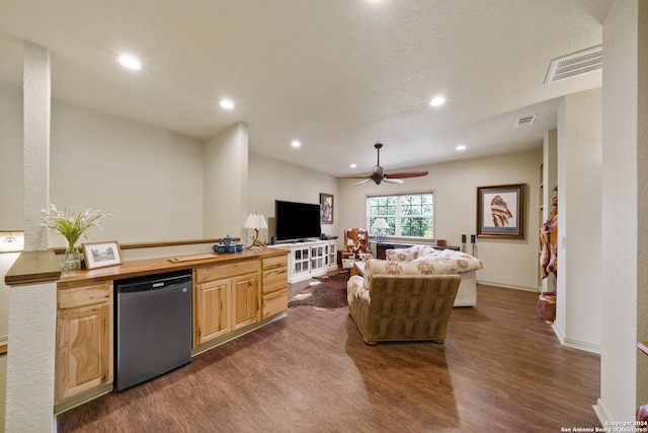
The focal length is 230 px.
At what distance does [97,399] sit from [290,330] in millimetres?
1716

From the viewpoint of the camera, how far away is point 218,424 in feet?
5.04

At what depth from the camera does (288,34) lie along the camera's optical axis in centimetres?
169

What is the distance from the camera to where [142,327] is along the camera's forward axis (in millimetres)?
1914

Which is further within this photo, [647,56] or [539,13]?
[539,13]

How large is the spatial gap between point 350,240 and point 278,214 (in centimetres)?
202

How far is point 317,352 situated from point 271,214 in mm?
3270

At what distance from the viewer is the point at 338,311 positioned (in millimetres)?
3352

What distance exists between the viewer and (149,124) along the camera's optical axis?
3.28m

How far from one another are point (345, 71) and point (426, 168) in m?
4.23

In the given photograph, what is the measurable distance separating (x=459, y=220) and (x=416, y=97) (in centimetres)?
364

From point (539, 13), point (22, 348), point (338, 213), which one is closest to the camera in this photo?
point (22, 348)

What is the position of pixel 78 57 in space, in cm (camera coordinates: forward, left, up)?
(195, 211, 137)

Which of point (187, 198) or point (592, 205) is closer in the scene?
point (592, 205)

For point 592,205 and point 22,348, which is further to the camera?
point 592,205

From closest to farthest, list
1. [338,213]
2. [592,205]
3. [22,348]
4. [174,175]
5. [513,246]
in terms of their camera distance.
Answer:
[22,348] < [592,205] < [174,175] < [513,246] < [338,213]

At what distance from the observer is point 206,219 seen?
12.5 feet

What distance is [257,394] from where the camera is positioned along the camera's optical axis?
5.88 feet

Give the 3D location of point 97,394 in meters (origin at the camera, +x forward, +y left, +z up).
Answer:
(1.79, 1.78, -1.40)

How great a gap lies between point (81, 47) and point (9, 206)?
1.81 meters

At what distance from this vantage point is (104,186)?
2.96 m

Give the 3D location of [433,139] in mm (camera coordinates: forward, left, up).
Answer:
(3873, -1874, 1313)

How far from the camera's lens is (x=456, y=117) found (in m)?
3.03
